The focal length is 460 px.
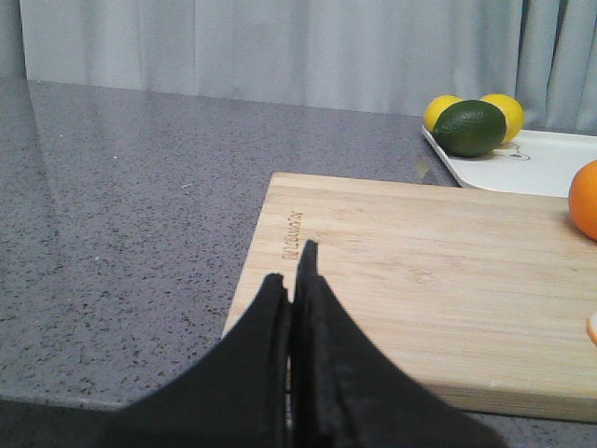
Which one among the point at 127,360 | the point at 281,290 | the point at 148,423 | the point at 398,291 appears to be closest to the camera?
the point at 148,423

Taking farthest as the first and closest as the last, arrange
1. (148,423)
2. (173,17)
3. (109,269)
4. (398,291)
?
(173,17) → (109,269) → (398,291) → (148,423)

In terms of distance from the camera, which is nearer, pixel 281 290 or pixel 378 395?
pixel 378 395

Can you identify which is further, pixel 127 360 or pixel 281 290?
pixel 127 360

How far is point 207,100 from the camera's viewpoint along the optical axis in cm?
75.8

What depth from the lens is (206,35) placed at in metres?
0.742

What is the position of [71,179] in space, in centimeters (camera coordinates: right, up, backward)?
(-20.3, 2.1, -41.0)

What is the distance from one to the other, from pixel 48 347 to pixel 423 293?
0.191 meters

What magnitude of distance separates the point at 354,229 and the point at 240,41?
524mm

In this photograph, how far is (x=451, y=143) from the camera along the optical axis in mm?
530

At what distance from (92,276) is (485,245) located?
253mm

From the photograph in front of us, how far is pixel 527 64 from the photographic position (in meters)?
0.723

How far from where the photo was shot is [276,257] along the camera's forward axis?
0.278m

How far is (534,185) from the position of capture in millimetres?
479

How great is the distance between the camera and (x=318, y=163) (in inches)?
19.75

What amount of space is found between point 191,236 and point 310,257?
8.44 inches

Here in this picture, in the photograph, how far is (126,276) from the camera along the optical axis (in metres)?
0.276

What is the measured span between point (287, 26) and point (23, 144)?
42.3cm

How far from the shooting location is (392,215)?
13.65 inches

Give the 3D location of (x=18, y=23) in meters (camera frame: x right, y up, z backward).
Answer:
(-0.468, 0.299, -0.766)

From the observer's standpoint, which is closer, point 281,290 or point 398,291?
point 281,290

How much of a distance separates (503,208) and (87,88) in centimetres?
68.6

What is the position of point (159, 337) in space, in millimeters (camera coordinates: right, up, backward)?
(-70, -67, -230)
